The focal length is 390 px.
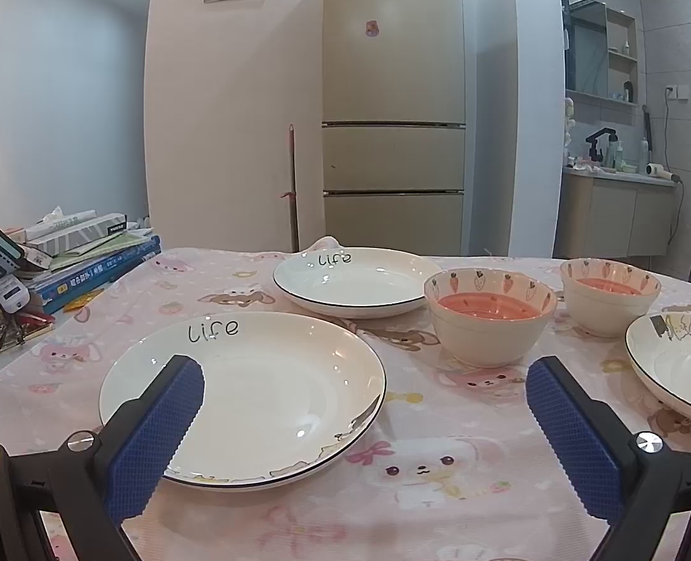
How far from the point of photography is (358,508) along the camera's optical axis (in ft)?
0.61

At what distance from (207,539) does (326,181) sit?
126.4cm

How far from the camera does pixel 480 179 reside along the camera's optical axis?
5.819 ft

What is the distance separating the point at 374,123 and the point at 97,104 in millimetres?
2947

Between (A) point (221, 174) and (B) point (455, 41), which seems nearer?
(B) point (455, 41)

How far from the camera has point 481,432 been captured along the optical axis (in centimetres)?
23.3

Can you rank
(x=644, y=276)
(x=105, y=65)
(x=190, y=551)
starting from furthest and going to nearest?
(x=105, y=65), (x=644, y=276), (x=190, y=551)

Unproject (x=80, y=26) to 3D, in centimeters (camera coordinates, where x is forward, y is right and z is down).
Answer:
(217.3, -229.8, -205.4)

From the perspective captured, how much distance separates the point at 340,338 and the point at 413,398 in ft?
0.27

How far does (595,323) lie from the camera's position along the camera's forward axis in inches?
13.28

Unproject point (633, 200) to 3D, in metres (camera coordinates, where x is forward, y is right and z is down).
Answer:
(1.466, 1.384, -0.358)

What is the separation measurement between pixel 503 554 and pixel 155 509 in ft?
0.61

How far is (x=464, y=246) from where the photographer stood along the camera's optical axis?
6.400 feet

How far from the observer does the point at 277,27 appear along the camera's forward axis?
152.4cm

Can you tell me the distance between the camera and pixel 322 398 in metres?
0.27

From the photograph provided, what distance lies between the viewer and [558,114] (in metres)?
1.33

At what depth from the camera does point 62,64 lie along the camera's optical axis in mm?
2105

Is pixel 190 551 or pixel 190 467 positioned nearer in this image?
pixel 190 551

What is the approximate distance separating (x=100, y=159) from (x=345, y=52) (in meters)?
2.86

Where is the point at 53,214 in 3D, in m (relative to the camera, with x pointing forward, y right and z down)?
(0.524, -0.506, -0.100)

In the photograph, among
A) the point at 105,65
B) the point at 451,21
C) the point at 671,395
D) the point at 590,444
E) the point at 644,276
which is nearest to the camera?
the point at 590,444

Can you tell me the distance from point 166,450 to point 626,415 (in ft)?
0.98

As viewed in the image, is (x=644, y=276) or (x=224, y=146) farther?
(x=224, y=146)
